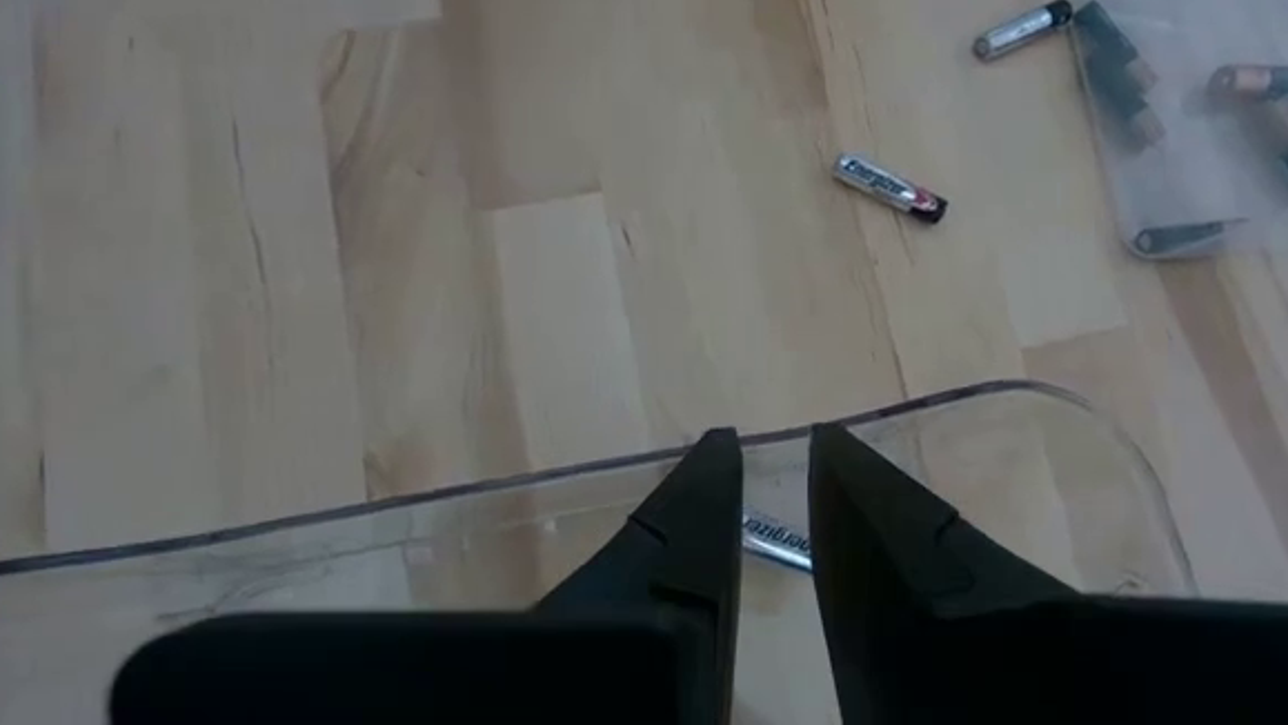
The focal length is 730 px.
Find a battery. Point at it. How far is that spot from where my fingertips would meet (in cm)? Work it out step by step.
Where the fingertips would meet: at (762, 452), depth ≈ 10.9 cm
Battery: at (857, 172), depth ≈ 26.7 cm
Forward = object depth - fingertip depth = 26.7 - 10.9 = 15.8 cm
Right of the fingertips ≈ 5.0 cm
Down from the fingertips ≈ -7.6 cm
Total distance = √(forward² + right² + down²) = √(15.8² + 5.0² + (-7.6)²) = 18.2 cm
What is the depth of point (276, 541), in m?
0.222
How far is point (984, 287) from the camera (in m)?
0.269
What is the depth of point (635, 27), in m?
0.278
